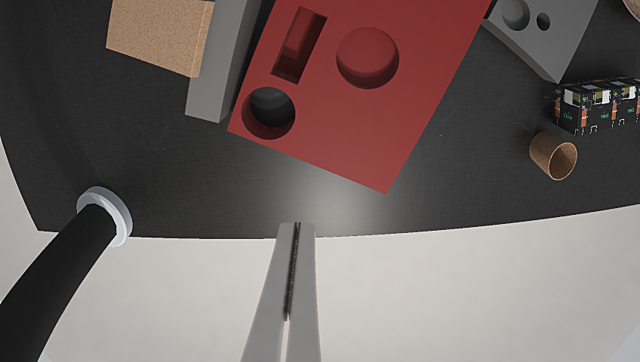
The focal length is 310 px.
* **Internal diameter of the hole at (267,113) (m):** 0.049
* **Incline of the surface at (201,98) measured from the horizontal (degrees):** 0
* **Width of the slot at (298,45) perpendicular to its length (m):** 0.025
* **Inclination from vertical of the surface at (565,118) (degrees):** 0
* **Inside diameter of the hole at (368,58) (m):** 0.054
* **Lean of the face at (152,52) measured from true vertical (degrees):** 67
